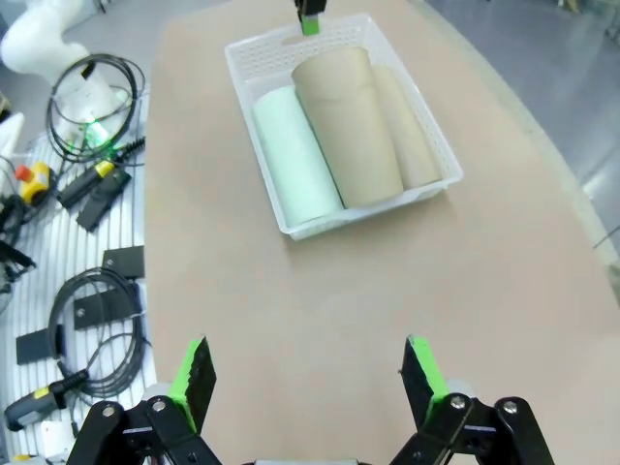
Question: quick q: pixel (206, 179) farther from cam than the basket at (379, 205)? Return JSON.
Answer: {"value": true}

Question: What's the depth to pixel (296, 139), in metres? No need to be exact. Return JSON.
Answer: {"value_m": 0.36}

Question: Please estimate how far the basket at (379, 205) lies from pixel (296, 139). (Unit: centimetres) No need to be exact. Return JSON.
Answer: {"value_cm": 11}

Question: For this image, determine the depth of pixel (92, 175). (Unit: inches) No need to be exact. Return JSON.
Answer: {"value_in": 26}

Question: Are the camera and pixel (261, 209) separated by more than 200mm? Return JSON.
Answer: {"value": true}

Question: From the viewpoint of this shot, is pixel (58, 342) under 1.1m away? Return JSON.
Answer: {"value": true}

